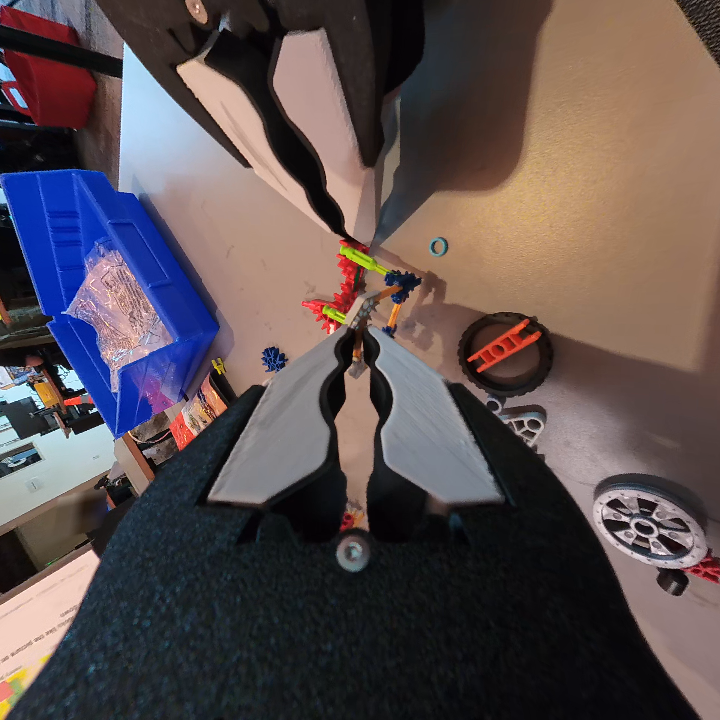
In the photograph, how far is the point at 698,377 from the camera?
0.116 meters

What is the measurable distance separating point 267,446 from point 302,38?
0.109m

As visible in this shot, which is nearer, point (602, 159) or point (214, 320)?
point (602, 159)

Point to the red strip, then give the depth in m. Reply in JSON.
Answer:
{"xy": [350, 269], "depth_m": 0.179}

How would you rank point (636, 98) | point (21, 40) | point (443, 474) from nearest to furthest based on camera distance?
point (443, 474) < point (636, 98) < point (21, 40)

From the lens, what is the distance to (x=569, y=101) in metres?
0.111

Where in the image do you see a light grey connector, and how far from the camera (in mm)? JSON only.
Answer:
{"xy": [364, 308], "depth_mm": 133}

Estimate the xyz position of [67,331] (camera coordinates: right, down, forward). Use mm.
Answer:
(-461, -45, 476)

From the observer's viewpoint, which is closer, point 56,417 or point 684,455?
point 684,455

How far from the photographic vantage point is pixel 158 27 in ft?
0.294

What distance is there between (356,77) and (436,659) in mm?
129

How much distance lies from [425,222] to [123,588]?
171 mm

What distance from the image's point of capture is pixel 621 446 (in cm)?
14.0

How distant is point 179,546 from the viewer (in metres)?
0.056

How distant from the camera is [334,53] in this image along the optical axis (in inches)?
3.23

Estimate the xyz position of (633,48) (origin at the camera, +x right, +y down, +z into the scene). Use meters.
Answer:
(0.088, -0.100, 0.097)

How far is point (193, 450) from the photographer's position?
7.4 cm

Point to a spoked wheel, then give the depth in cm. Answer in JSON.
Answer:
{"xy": [648, 526], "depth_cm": 14.2}

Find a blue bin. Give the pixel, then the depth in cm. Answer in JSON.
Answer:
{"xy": [58, 241], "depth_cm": 35.0}

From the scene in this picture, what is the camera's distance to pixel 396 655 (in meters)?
0.041

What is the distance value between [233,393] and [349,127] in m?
0.346

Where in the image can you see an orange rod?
(357, 348)
